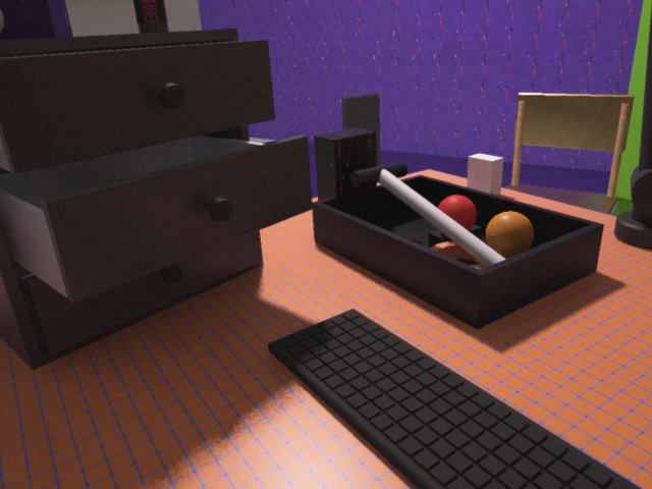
Input: Need depth of point column 564, row 277 from the camera. Use meters. Use a full sentence.
Output: From where the picture was taken, point column 564, row 277 is about 0.722m away.
Input: distance between point column 103, row 486 and the hammer at column 425, row 209? Use meters. Use a full sentence.
Output: The Euclidean distance from point column 103, row 486 to the hammer at column 425, row 209 measures 0.565m.
Input: How far into the scene is the box at column 485, row 173, counting from the camera? Use meters. Use a full sentence.
Output: The box at column 485, row 173 appears at a camera distance of 1.102m.
Input: Does the keyboard at column 431, row 414 or the hammer at column 425, row 209 sit farther from the camera? Use a full sentence.
Output: Of the two, the keyboard at column 431, row 414 and the hammer at column 425, row 209, the farther is the hammer.
Input: How far off is point column 66, row 442 from whoever took this picture? Use meters. Use a full sentence.
Output: In camera coordinates, point column 66, row 442 has a depth of 0.498m.
